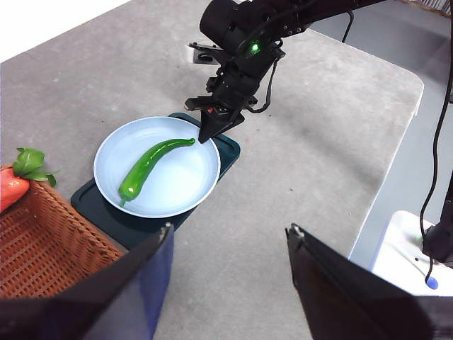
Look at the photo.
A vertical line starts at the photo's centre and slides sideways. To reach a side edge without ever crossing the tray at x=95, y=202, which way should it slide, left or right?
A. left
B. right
B

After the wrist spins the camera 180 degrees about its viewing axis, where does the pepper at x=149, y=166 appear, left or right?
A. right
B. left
A

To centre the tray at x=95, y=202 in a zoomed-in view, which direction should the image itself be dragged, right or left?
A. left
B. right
B

